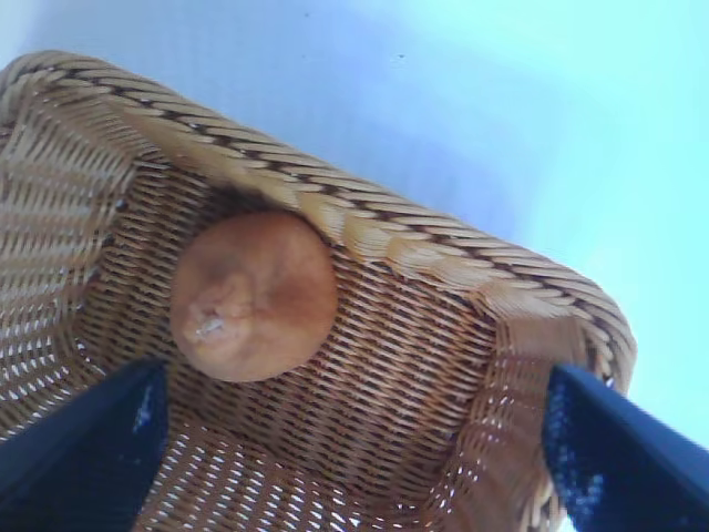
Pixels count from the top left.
Query: How far is pixel (582, 155) from me, looking through this camera? No need to be exact.
Result: ~30 cm
Query: Tell me the distance from the camera to pixel (326, 336). No need to be exact.
Result: ~29 cm
Query: Determine whether pixel (172, 450) is positioned at a distance of less than 60 cm from the camera.
Result: yes
Query: What's the additional depth of pixel (608, 19) compared with pixel (322, 169)? No need to be exact.
Result: ~7 cm
Query: Which sits closer to the camera, pixel (678, 295) or pixel (573, 286), in this frame?
Result: pixel (573, 286)
Query: Give me the direct distance from pixel (172, 450) to pixel (678, 295). No need to be exact.
Result: ~28 cm
